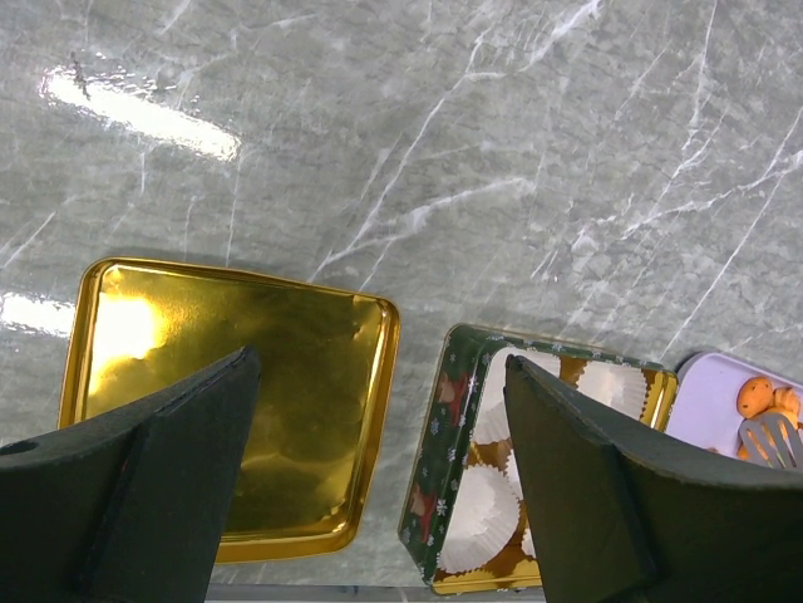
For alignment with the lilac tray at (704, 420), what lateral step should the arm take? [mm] I need to move sideways to line up with the lilac tray at (704, 420), and the move is 290 mm right.
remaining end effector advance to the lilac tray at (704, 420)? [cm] Ignoring sideways offset, the lilac tray at (704, 420) is ahead of the fingertips along the tool axis by 12.9 cm.
